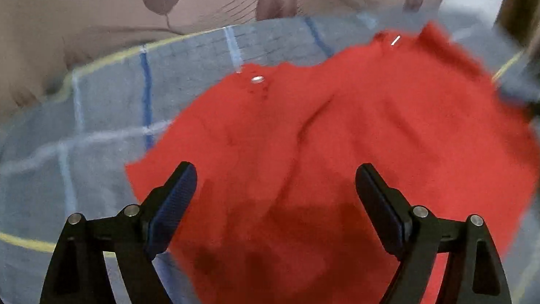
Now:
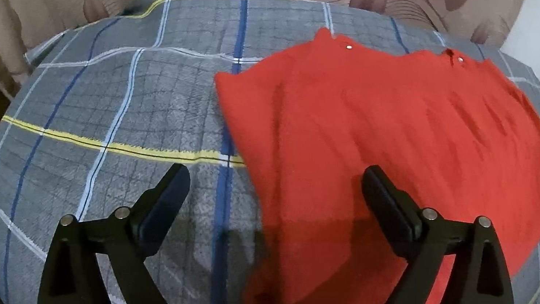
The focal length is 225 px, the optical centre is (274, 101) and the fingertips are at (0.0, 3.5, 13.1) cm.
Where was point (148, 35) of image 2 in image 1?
[69, 121]
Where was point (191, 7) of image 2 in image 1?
[96, 80]
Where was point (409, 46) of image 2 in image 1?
[331, 44]
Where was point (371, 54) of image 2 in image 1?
[285, 75]
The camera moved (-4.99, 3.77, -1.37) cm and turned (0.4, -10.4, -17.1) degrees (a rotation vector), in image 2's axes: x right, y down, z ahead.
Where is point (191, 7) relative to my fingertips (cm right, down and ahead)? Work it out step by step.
Same point in image 1: (96, 80)
Lens distortion: too large to triangulate
Depth ≈ 25.0 cm
Right of the camera ≈ -10.4 cm
Down from the camera ≈ -11.7 cm
From the fingertips = (right, down, depth) - fingertips = (-10.4, -11.7, 25.0) - (0.0, 3.5, 13.1) = (-10.4, -15.2, 11.9) cm
Would closing now pinch that exact spot? no
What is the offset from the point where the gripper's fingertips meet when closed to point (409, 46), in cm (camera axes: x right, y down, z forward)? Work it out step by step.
Same point in image 1: (331, 44)
Lens distortion: too large to triangulate
Depth ≈ 25.8 cm
Right of the camera ≈ 18.2 cm
Down from the camera ≈ -7.5 cm
From the fingertips = (right, down, depth) - fingertips = (18.2, -7.5, 25.8) - (0.0, 3.5, 13.1) = (18.2, -11.0, 12.7) cm
Would closing now pinch that exact spot? no
